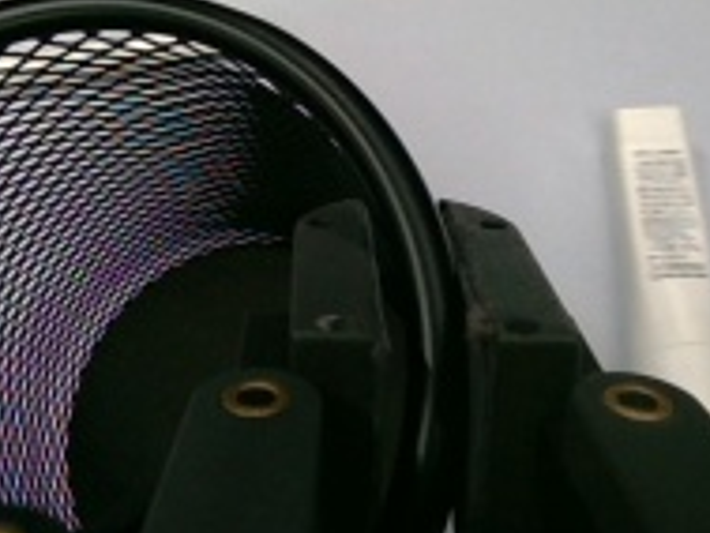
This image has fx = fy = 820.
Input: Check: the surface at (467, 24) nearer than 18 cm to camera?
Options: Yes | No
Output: No
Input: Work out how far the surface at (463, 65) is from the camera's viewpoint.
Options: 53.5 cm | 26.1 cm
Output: 26.1 cm
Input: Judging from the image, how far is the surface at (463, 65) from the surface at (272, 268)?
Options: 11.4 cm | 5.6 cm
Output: 11.4 cm
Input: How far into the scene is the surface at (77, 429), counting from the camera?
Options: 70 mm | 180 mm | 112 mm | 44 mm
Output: 180 mm
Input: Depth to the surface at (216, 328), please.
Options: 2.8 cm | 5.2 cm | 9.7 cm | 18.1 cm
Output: 18.1 cm
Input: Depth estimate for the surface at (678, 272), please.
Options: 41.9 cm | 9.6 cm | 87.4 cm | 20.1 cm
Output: 20.1 cm
